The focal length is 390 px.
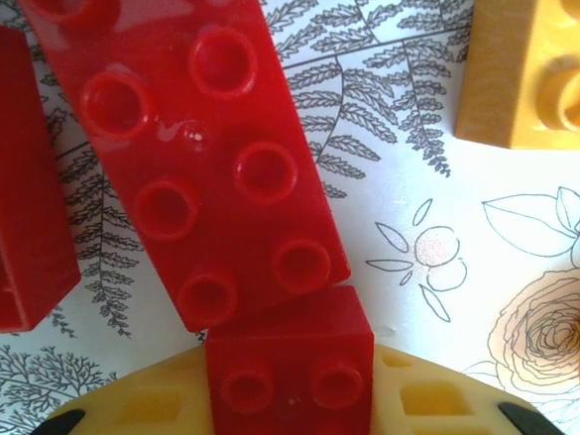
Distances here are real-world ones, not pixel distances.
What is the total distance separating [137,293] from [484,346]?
3.40 inches

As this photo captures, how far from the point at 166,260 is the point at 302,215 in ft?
0.078

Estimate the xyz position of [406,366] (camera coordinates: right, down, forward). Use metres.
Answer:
(0.024, 0.030, 0.078)

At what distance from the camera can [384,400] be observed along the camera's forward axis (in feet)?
0.212

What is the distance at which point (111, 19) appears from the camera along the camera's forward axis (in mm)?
53

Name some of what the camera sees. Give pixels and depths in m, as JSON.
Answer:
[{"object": "longer red lego", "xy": [190, 153], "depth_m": 0.059}]

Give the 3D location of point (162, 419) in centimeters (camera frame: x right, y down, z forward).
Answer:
(-2.4, 3.7, 7.0)

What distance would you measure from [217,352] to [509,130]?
2.49 inches

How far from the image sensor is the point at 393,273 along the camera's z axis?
9.0 centimetres

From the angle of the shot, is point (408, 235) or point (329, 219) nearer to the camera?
point (329, 219)

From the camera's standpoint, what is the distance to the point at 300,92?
77mm

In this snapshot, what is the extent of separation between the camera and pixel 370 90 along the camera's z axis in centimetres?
7.7

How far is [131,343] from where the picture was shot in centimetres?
9.0

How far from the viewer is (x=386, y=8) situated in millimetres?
73

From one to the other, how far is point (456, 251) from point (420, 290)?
12 mm

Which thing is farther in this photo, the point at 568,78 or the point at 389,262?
the point at 389,262

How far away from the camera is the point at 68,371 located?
0.091m
